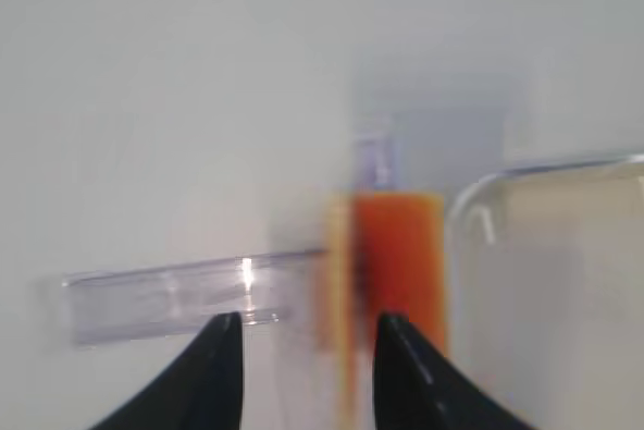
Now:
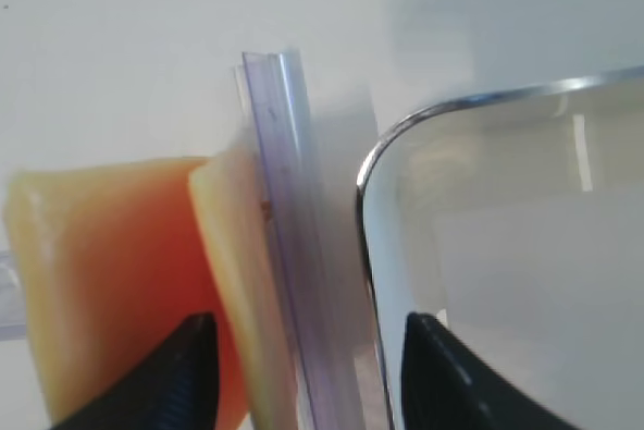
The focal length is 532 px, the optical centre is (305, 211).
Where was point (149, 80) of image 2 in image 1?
[304, 145]
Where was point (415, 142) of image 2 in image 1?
[484, 195]
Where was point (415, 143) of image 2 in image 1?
[484, 196]
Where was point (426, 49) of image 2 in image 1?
[494, 138]
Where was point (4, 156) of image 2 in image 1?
[182, 192]
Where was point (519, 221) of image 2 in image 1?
[548, 248]
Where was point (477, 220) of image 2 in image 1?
[521, 247]
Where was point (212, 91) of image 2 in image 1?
[349, 155]
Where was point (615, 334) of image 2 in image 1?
[606, 323]
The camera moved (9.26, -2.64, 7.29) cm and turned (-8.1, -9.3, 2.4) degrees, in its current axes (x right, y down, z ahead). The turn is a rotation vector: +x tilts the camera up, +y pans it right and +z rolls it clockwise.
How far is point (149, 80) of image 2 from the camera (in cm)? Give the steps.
Same point in image 1: (304, 145)
Lens distortion: small
Without the rotation = (304, 145) rotated by (8.1, 9.3, -2.4) degrees = (388, 63)
Parallax in x = 388 − 149 = 239 px
Pixels from centre = 388 − 305 = 83 px
Depth = (focal length × move right − pixels from centre × move ahead) / parallax = (532 × 9.26 − 83 × 7.29) / 239 = (4926.32 − 605.07) / 239 = 4321.25 / 239 = 18.1 cm
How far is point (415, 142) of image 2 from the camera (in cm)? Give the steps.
Same point in image 1: (484, 195)
Lens distortion: small
Without the rotation = (484, 195) rotated by (8.1, 9.3, -2.4) degrees = (588, 105)
Parallax in x = 588 − 415 = 173 px
Pixels from centre = 588 − 305 = 283 px
Depth = (focal length × move right − pixels from centre × move ahead) / parallax = (532 × 9.26 − 283 × 7.29) / 173 = (4926.32 − 2063.07) / 173 = 2863.25 / 173 = 16.6 cm
